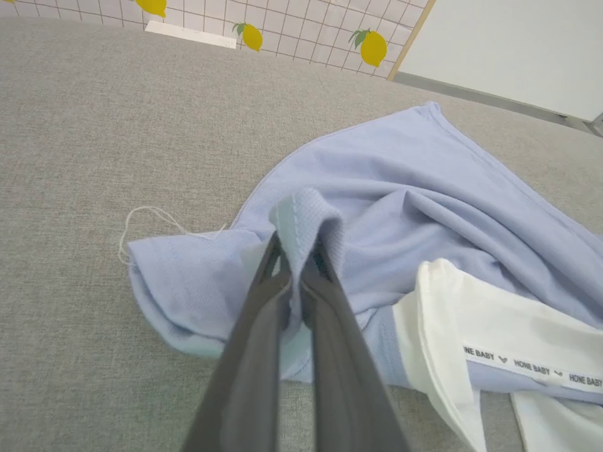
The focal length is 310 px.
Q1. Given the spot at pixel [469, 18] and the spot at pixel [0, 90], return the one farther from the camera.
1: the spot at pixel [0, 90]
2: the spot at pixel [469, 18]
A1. 2

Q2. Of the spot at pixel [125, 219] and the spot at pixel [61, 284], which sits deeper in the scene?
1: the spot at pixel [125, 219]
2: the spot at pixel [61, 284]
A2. 1

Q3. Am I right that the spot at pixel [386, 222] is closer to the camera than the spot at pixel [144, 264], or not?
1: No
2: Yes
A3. 1

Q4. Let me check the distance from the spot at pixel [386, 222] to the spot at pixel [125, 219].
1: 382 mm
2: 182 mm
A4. 2

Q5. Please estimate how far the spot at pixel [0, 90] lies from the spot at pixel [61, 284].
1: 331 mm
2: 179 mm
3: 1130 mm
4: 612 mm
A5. 2

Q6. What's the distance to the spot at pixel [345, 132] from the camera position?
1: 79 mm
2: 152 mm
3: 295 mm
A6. 3

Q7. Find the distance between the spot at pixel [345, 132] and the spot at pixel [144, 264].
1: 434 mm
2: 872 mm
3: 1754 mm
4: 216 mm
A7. 4

